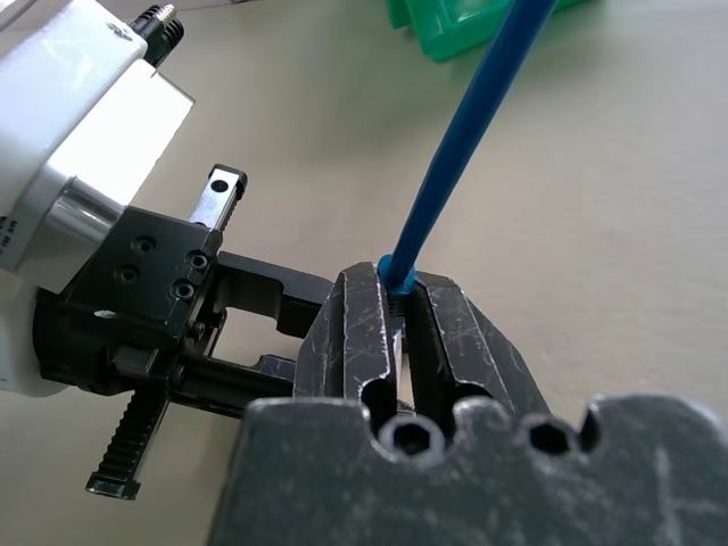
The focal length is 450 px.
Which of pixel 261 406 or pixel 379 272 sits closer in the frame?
pixel 261 406

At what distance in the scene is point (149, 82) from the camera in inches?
3.17

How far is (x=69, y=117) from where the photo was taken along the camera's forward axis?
6.8cm

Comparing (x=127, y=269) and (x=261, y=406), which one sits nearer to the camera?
(x=261, y=406)

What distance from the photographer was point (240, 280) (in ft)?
0.445

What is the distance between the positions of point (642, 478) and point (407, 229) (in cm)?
4.9

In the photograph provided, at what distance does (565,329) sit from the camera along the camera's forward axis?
5.74 inches

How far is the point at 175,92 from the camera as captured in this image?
0.086 metres

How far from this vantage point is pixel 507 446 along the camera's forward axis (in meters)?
0.049

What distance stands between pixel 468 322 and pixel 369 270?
2.3 centimetres

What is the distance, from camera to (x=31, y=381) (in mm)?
113

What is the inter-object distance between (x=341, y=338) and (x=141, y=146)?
0.161 ft

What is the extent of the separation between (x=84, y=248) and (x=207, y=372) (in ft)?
0.174

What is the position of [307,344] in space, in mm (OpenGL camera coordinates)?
(-8, -11, -72)

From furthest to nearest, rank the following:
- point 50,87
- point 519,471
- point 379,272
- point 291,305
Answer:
point 291,305 > point 379,272 > point 50,87 > point 519,471

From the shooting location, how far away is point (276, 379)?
0.389 ft

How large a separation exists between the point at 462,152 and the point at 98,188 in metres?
0.058

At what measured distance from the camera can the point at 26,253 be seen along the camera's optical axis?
7.5 cm

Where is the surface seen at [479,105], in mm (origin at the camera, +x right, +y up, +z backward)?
(17, 24, -64)

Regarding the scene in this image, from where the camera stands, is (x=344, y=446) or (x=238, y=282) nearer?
(x=344, y=446)

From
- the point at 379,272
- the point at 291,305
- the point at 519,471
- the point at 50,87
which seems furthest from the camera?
the point at 291,305

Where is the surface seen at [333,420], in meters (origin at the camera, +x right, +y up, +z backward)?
(-0.003, -0.017, -0.052)

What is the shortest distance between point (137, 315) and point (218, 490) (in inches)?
2.91
